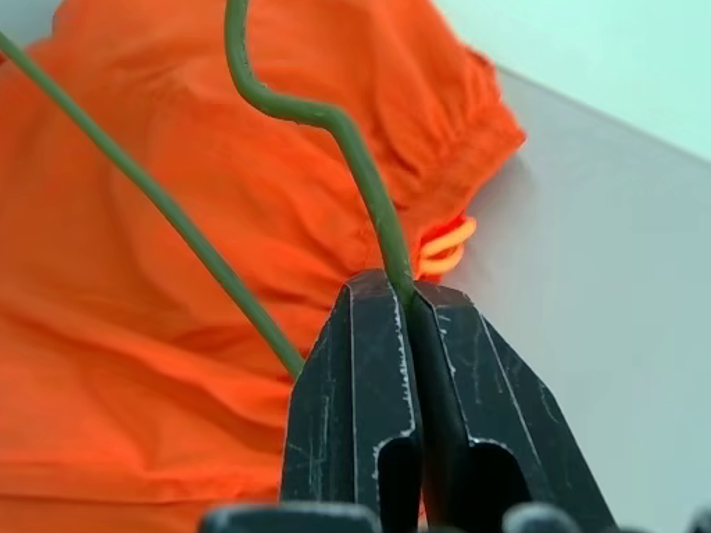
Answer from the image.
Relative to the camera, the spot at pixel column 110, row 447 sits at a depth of 8in.
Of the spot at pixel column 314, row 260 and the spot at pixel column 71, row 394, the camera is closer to the spot at pixel column 71, row 394.
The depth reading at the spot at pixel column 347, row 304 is 3in.
